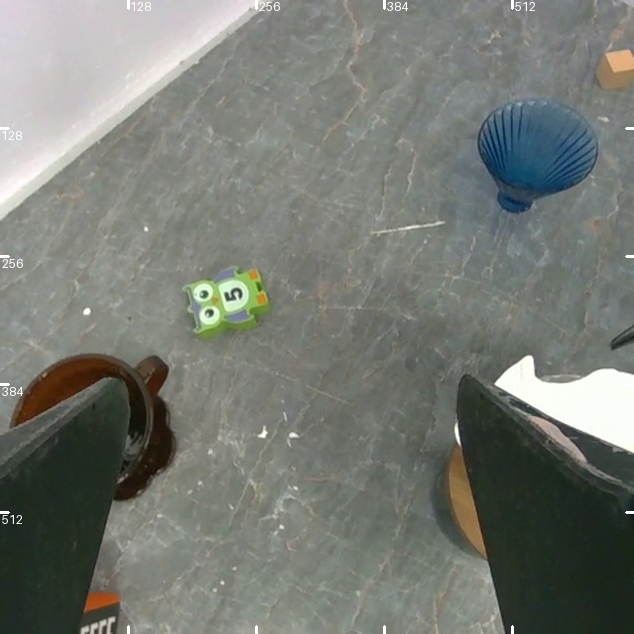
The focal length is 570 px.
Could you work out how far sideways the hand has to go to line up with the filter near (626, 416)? right: 0.150 m
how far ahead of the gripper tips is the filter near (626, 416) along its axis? approx. 0.046 m
